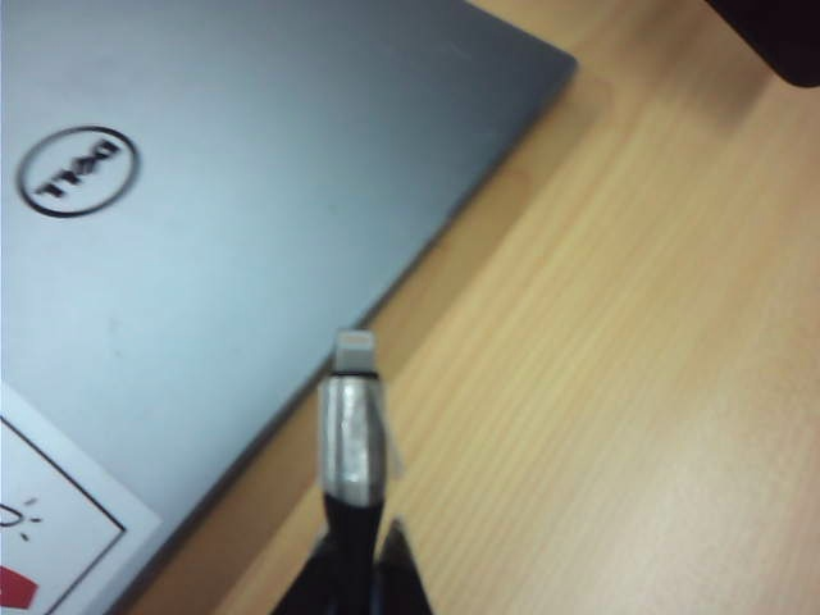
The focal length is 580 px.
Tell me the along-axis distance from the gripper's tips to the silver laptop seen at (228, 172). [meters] Looks like 0.139 m.
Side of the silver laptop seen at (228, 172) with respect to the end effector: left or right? Left for the silver laptop seen at (228, 172).
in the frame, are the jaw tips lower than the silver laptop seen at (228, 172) Yes.
